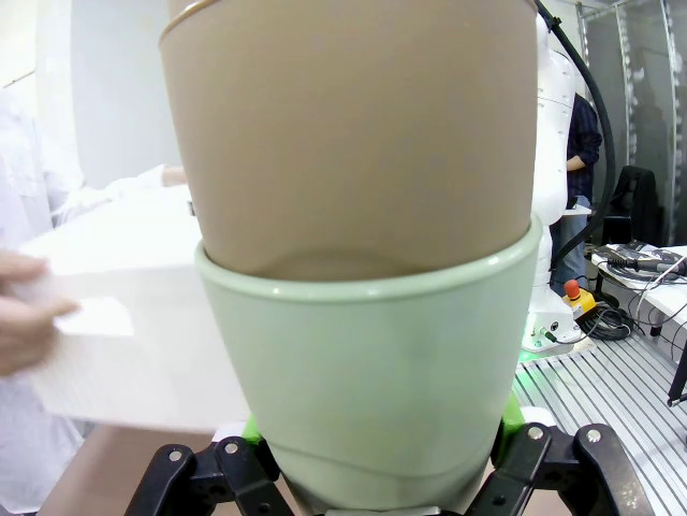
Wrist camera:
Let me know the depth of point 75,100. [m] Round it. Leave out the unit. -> 1.5
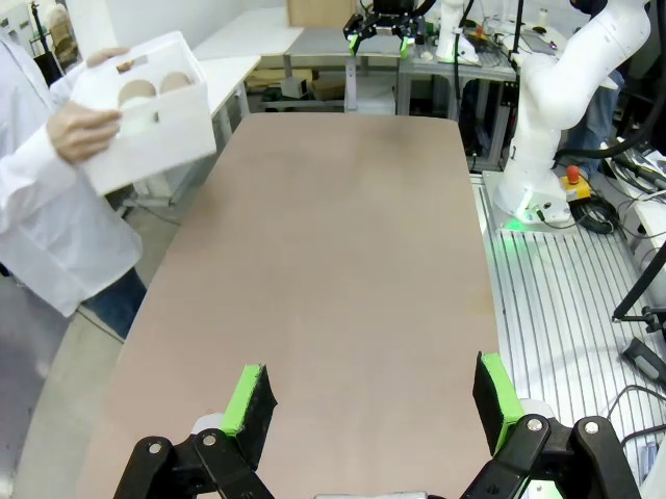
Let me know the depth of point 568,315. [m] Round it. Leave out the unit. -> 0.7
